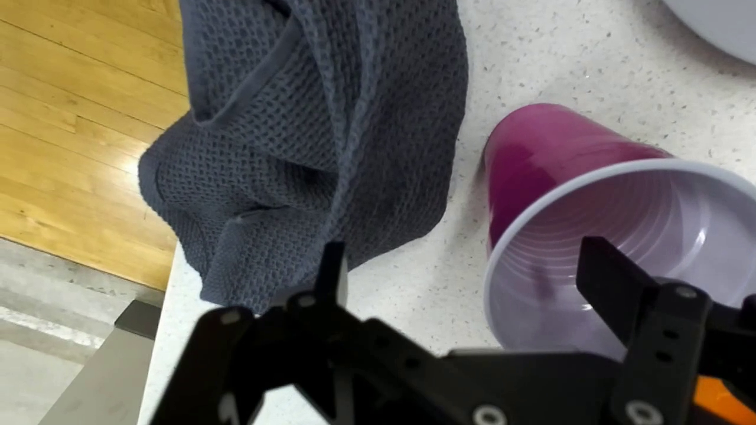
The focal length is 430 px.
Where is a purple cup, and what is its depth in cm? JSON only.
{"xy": [560, 186], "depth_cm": 12.7}
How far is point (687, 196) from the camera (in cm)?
16.0
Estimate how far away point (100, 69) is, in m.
1.096
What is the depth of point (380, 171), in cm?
20.3
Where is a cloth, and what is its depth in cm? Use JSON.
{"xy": [300, 163], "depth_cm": 20.3}
